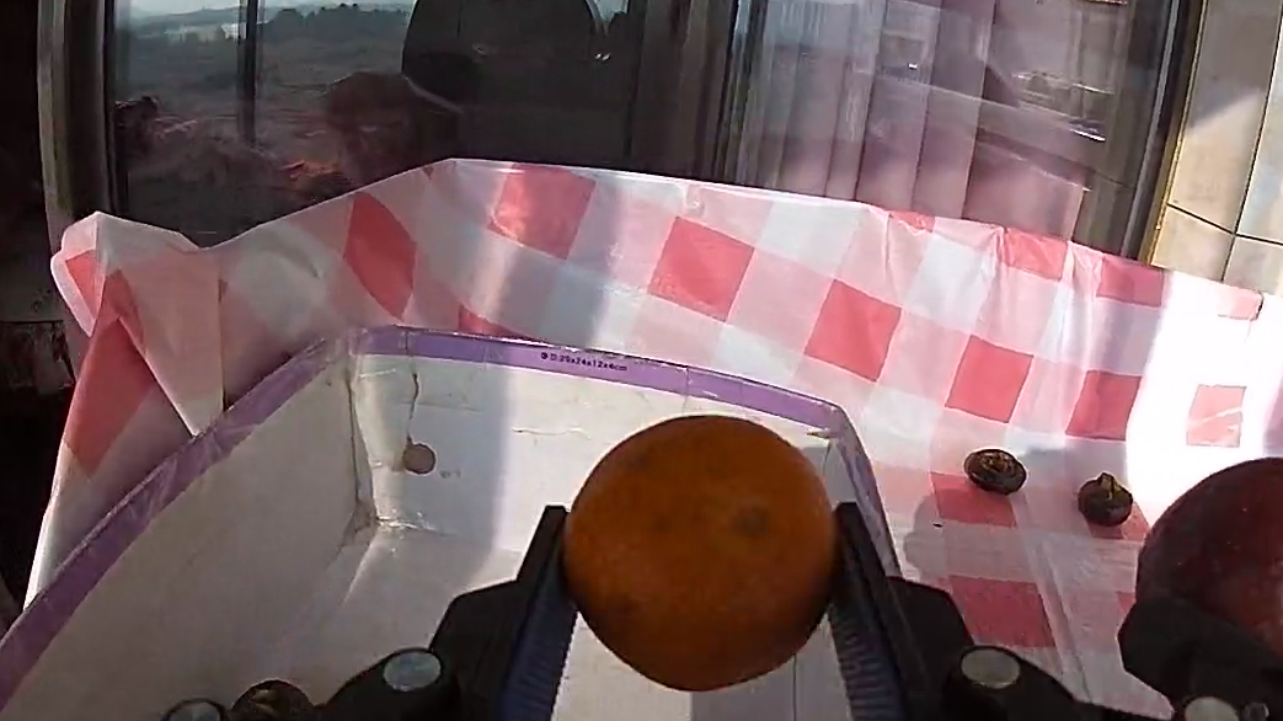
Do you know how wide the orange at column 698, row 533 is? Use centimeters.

3.9 cm

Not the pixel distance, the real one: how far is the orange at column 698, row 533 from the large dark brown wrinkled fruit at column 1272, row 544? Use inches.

4.6 in

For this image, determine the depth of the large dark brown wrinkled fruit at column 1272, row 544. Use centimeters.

11.8 cm

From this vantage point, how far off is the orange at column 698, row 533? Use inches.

3.9 in

